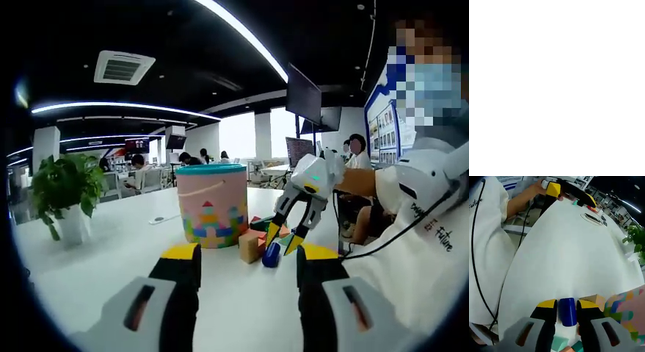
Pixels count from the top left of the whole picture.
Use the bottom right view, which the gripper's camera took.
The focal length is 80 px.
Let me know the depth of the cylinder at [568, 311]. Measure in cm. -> roughly 12.4 cm
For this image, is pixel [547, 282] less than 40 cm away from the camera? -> yep
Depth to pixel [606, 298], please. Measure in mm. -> roughly 194 mm
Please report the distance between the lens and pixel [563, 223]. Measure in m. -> roughly 0.307 m
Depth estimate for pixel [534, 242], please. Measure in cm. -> roughly 21.2 cm
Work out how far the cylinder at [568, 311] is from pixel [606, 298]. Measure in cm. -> roughly 15.9 cm
